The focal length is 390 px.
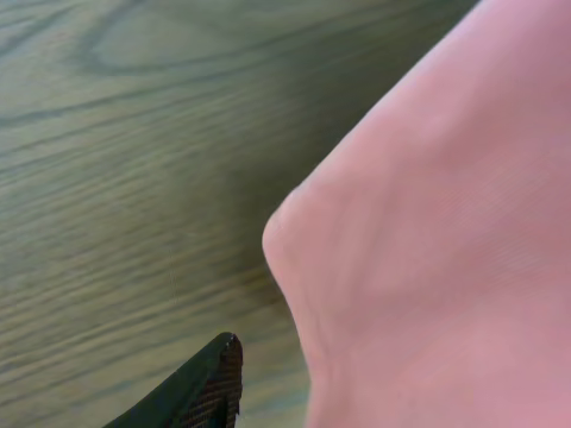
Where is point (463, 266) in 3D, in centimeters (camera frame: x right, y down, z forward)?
(8.4, 2.5, 17.5)

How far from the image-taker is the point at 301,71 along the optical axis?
0.22m

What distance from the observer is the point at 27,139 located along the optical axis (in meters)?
0.23

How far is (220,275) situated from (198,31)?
0.487 ft

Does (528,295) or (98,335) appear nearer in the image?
(528,295)

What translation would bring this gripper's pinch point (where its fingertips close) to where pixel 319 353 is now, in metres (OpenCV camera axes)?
(0.007, 0.032, 0.085)

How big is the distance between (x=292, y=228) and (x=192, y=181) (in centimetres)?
6.1

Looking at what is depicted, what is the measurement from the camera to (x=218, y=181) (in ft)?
0.69

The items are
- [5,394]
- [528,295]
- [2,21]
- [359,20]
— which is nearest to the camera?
[528,295]

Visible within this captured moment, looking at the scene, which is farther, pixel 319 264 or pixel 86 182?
pixel 86 182

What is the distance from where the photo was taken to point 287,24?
234 millimetres

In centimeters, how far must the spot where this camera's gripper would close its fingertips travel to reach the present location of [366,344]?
9.3

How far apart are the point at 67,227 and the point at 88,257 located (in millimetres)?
21

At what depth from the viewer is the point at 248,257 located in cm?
19.7

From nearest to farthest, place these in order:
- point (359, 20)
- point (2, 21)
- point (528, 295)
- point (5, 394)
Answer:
point (528, 295)
point (5, 394)
point (359, 20)
point (2, 21)

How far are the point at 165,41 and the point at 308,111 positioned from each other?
0.10 m

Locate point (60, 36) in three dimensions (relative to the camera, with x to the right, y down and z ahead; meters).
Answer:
(-0.136, -0.108, 0.248)

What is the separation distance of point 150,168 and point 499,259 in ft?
0.60

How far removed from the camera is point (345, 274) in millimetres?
187

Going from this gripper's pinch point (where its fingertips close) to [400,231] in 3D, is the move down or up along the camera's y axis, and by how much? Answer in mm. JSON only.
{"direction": "up", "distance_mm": 25}

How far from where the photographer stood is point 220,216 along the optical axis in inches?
8.05

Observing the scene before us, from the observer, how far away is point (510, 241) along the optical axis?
0.17 m

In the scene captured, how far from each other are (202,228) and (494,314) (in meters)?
0.15

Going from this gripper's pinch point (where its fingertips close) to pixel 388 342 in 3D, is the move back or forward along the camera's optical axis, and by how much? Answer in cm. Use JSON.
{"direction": "forward", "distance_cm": 8.2}

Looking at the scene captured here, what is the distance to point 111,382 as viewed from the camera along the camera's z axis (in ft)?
0.62

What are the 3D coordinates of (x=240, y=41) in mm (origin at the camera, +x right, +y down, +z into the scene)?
(-26, -103, 234)
